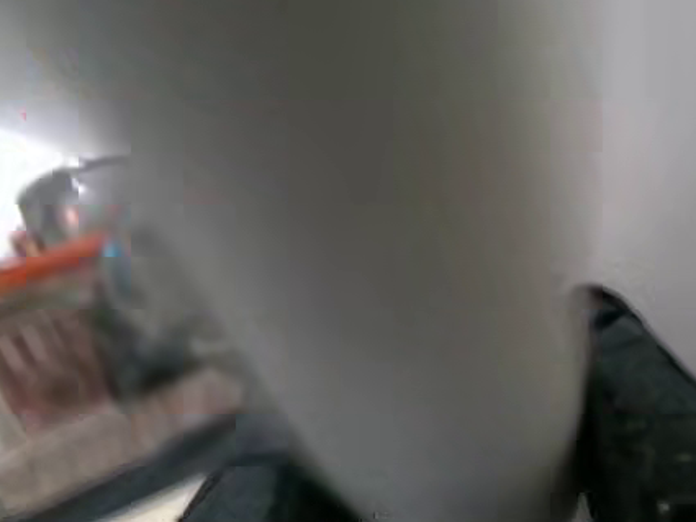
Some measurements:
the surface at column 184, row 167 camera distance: 6.7 cm
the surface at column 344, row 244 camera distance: 7.1 cm
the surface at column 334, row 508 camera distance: 6.9 cm
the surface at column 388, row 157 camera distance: 7.0 cm
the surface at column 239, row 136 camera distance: 6.6 cm
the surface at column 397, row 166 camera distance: 7.0 cm
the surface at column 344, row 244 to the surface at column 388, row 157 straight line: 1.0 cm
